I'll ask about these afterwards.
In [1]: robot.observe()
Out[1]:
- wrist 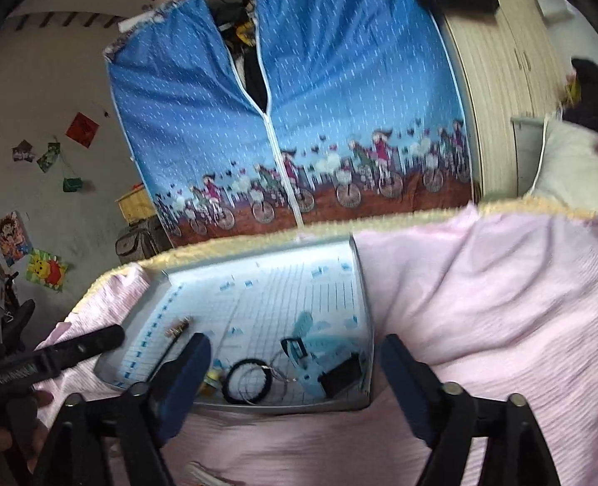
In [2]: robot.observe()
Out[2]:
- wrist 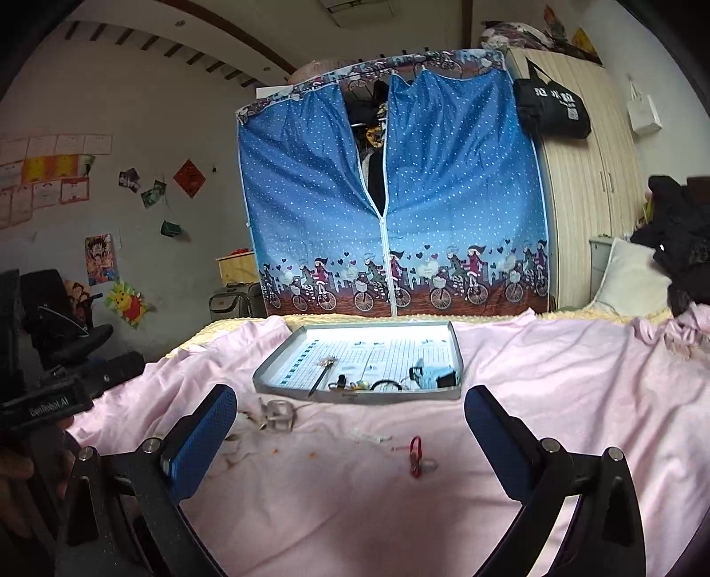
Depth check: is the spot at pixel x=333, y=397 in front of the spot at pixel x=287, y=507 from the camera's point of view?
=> no
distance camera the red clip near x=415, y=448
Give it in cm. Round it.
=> Looks like 29 centimeters.
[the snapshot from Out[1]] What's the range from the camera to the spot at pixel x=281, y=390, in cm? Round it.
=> The camera is 20 centimeters from the spot at pixel x=281, y=390.
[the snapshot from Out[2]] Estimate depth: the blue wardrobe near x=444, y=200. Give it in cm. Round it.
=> I'd estimate 106 centimeters.
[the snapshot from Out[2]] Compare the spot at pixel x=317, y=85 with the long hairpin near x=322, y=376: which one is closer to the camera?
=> It looks like the long hairpin near x=322, y=376 is nearer.
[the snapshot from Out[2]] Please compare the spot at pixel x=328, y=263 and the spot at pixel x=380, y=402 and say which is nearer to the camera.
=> Should be the spot at pixel x=380, y=402.
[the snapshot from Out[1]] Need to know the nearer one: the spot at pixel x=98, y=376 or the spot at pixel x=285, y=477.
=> The spot at pixel x=285, y=477 is closer.
